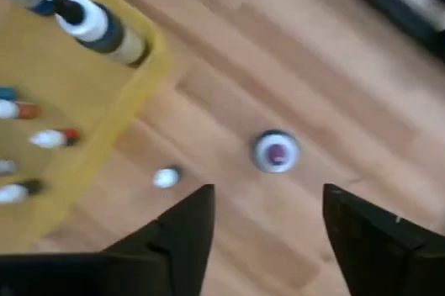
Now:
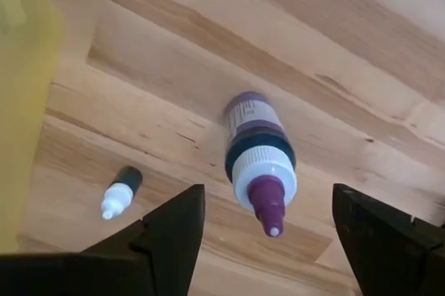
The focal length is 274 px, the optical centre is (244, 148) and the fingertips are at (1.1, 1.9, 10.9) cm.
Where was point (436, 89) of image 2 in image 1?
[400, 151]
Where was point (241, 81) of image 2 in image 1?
[269, 120]
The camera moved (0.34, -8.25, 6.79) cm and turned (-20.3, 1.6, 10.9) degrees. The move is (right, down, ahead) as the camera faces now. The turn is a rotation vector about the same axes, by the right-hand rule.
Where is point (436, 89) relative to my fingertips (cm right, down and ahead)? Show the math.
In image 1: (400, 151)
Lens distortion: small
Corrected for the turn = (400, 151) rotated by (20.3, -1.6, -10.9) degrees = (390, 19)
Parallax in y = 19 - 89 = -70 px
Pixels from centre = 19 - 148 = -129 px
Depth = (focal length · move down - pixels from centre · move ahead) / parallax = (274 · (-8.25) - (-129) · 6.79) / (-70) = (-2260.5 - (-875.91)) / (-70) = -1384.59 / (-70) = 19.8 cm
Right of the camera = (x - centre x) · depth / focal length = (436 - 244) · 19.8 / 274 = 13.9 cm
Down from the camera = (y - centre y) · depth / focal length = (89 - 148) · 19.8 / 274 = -4.3 cm
From the fingertips = (right, down, depth) - fingertips = (13.9, -4.3, 19.8) - (1.1, 1.9, 10.9) = (12.8, -6.2, 8.9) cm
If I closed now, would that point be between the fingertips? no
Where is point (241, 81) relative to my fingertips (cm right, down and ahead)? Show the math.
In image 1: (269, 120)
Lens distortion: small
Corrected for the turn = (269, 120) rotated by (20.3, -1.6, -10.9) degrees = (247, 10)
Parallax in y = 10 - 81 = -71 px
Pixels from centre = 10 - 148 = -138 px
Depth = (focal length · move down - pixels from centre · move ahead) / parallax = (274 · (-8.25) - (-138) · 6.79) / (-71) = (-2260.5 - (-937.02)) / (-71) = -1323.48 / (-71) = 18.6 cm
Right of the camera = (x - centre x) · depth / focal length = (241 - 244) · 18.6 / 274 = -0.2 cm
Down from the camera = (y - centre y) · depth / focal length = (81 - 148) · 18.6 / 274 = -4.5 cm
From the fingertips = (right, down, depth) - fingertips = (-0.2, -4.5, 18.6) - (1.1, 1.9, 10.9) = (-1.3, -6.4, 7.7) cm
If I closed now, would that point be between the fingertips? no
